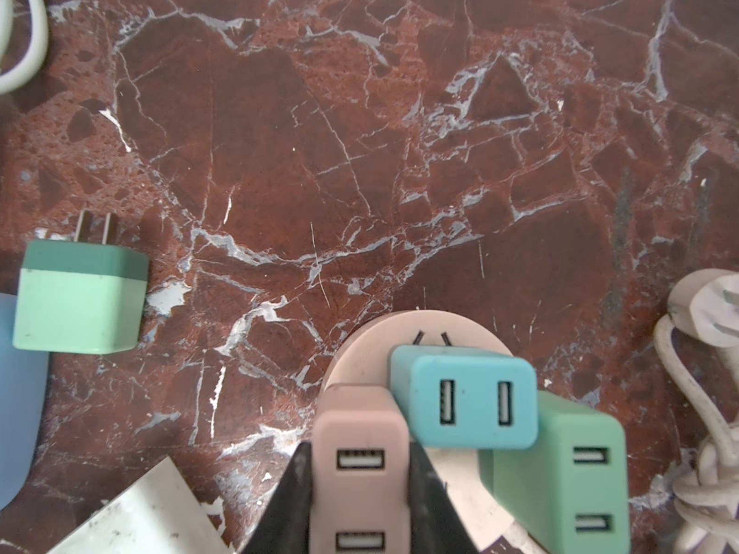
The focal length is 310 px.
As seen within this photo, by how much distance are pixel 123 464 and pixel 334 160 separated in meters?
0.180

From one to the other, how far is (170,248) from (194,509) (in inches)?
4.67

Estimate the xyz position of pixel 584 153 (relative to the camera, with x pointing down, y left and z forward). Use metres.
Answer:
(-0.071, -0.132, 0.199)

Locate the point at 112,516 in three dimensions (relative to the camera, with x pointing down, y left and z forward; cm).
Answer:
(8.7, 10.0, 11.5)

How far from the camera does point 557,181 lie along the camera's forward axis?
194 millimetres

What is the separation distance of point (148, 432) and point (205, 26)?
0.689 ft

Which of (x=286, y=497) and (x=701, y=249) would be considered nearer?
(x=286, y=497)

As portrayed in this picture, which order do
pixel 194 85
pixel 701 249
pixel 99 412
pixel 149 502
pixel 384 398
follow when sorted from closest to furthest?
pixel 384 398, pixel 149 502, pixel 99 412, pixel 194 85, pixel 701 249

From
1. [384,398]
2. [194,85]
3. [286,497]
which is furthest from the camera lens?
[194,85]

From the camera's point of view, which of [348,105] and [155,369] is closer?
[155,369]

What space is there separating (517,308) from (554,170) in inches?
3.30

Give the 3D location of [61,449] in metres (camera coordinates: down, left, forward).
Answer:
(0.078, 0.148, 0.142)

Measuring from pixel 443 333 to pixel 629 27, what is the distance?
23.6cm

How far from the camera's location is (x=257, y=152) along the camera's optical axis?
6.79 inches

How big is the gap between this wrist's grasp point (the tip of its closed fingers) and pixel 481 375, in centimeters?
4.6

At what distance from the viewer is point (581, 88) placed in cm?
20.5

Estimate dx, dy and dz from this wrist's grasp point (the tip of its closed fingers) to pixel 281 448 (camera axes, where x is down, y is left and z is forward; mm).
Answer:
(30, 39, 62)

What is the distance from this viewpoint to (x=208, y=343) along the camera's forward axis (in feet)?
0.515

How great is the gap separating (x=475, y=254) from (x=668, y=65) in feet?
0.600

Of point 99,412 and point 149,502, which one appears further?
point 99,412

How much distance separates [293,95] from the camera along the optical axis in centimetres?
17.9

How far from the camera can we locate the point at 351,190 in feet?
0.580

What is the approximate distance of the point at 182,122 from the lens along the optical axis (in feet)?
0.554

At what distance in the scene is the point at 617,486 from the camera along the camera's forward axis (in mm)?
98

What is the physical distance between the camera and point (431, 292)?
176mm

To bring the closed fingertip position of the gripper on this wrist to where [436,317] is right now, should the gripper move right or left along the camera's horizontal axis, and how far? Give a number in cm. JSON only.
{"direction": "right", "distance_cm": 3.5}

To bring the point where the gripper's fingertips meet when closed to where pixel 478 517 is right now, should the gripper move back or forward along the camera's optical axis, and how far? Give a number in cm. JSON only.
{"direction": "forward", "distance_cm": 4.2}
